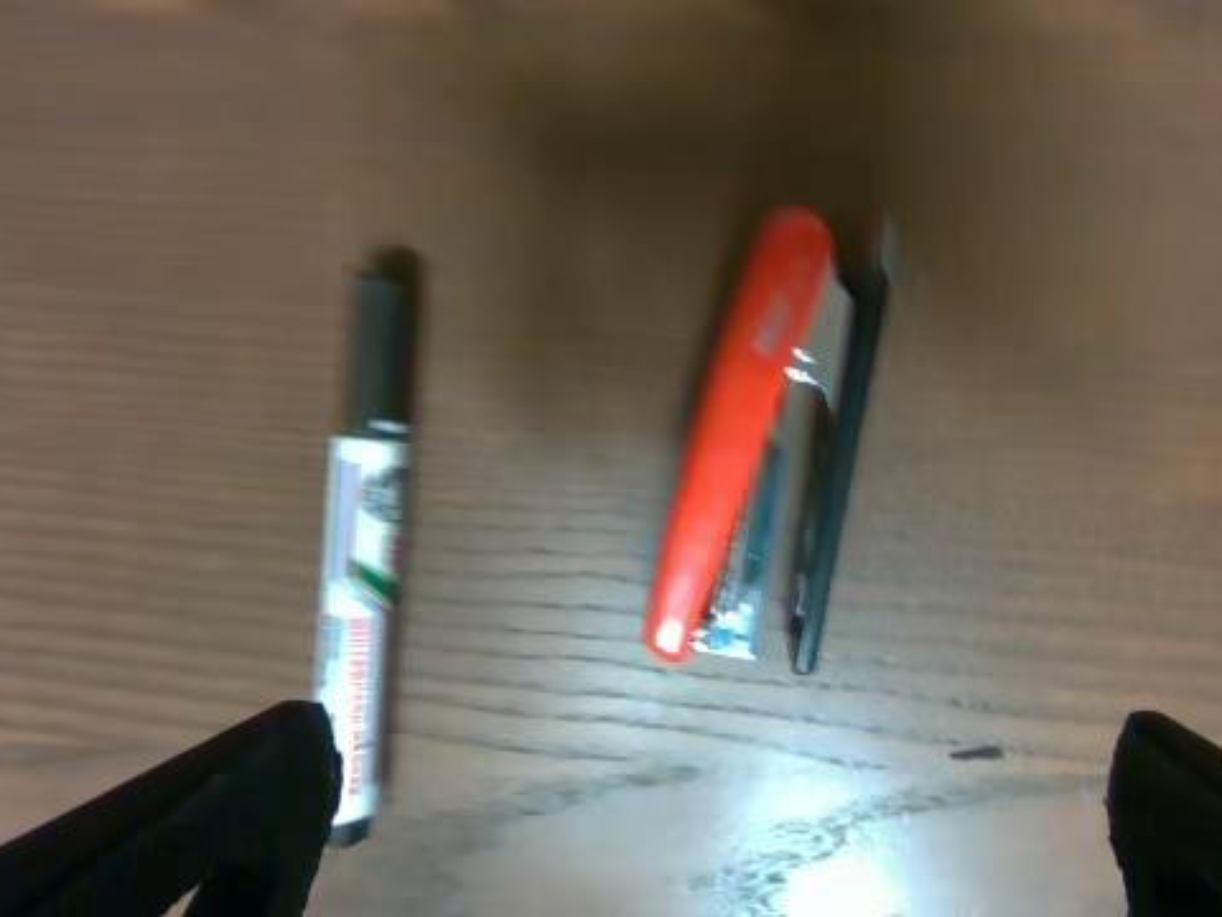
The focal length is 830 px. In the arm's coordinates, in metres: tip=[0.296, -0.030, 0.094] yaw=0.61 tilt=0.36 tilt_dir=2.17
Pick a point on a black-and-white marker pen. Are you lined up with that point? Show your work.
Black-and-white marker pen: pixel (370, 444)
Where the gripper would land: (708, 573)
Error right in the image ≈ -0.076 m
Error up in the image ≈ 0.027 m
Image right, in the arm's axes = (cos(yaw), sin(yaw)) = (cos(0.61), sin(0.61)) = (0.820, 0.573)
Image up, in the arm's axes = (-sin(yaw), cos(yaw)) = (-0.573, 0.820)
Move = error right * image right + error up * image up = -0.076 * (0.820, 0.573) + 0.027 * (-0.573, 0.820) = (-0.078, -0.021) m
Target = tip + move = (0.296, -0.030) + (-0.078, -0.021) = (0.218, -0.051) m
Length of the move = sqrt((-0.078)^2 + (-0.021)^2) = 0.081 m
Lined up (within 0.02 m)? 0.081 >= 0.02, so no
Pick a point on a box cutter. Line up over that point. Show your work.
Box cutter: pixel (754, 523)
Where the gripper would land: (708, 573)
Error right in the image ≈ 0.010 m
Error up in the image ≈ 0.011 m
Image right, in the arm's axes = (cos(yaw), sin(yaw)) = (cos(0.61), sin(0.61)) = (0.820, 0.573)
Image up, in the arm's axes = (-sin(yaw), cos(yaw)) = (-0.573, 0.820)
Move = error right * image right + error up * image up = 0.010 * (0.820, 0.573) + 0.011 * (-0.573, 0.820) = (0.002, 0.015) m
Target = tip + move = (0.296, -0.030) + (0.002, 0.015) = (0.298, -0.015) m
Length of the move = sqrt(0.002^2 + 0.015^2) = 0.015 m
Lined up already (within 0.02 m)? 0.015 < 0.02, so yes
